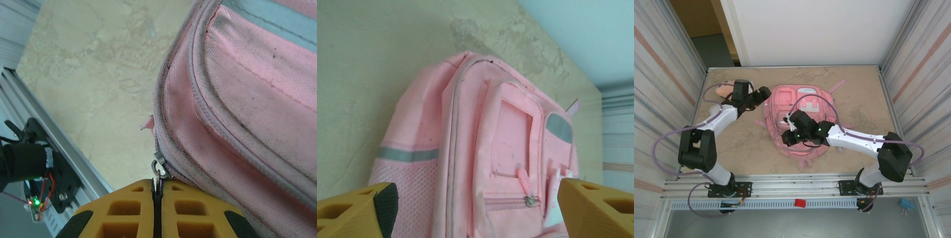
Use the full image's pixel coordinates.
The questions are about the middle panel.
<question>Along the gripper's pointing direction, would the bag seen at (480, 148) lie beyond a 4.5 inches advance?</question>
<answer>no</answer>
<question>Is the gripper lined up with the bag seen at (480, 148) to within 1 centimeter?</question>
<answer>no</answer>
